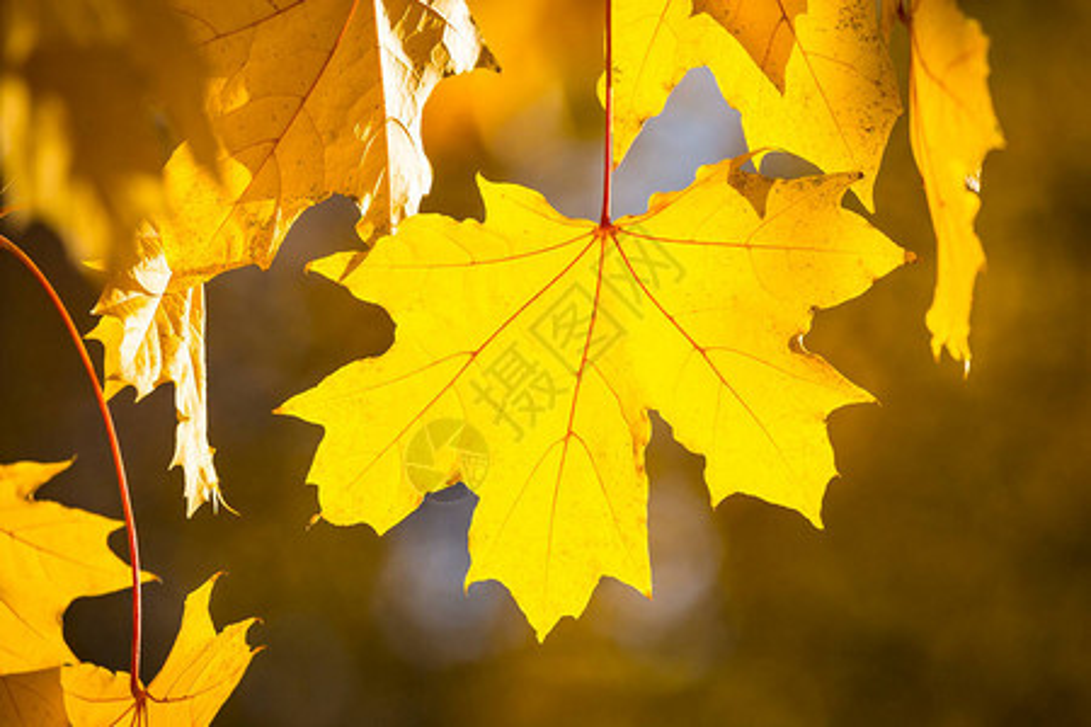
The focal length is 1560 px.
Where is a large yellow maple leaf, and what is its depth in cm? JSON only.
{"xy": [595, 369], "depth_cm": 38.3}
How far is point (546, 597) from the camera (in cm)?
37.2
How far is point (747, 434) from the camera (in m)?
0.371
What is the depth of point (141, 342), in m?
0.370
